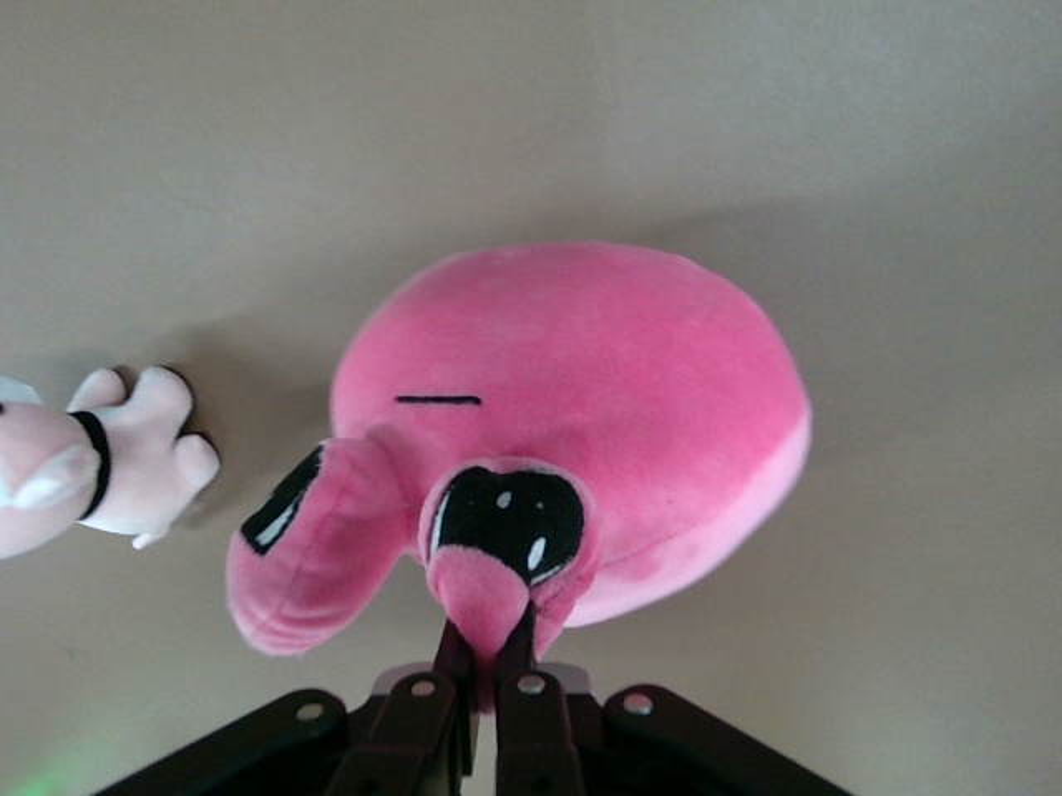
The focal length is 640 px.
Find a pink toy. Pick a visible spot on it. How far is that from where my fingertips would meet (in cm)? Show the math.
Where the fingertips would meet: at (492, 634), depth ≈ 16.4 cm
Pink toy: at (108, 465), depth ≈ 41.4 cm
Ahead = object depth - fingertip depth = 41.4 - 16.4 = 25.0 cm
Right of the fingertips ≈ -26.6 cm
Down from the fingertips ≈ -1.8 cm
Straight-line distance = √(ahead² + right² + down²) = √(25.0² + (-26.6)² + (-1.8)²) = 36.5 cm
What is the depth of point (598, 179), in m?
0.359
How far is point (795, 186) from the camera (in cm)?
33.9
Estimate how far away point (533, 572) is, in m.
0.146
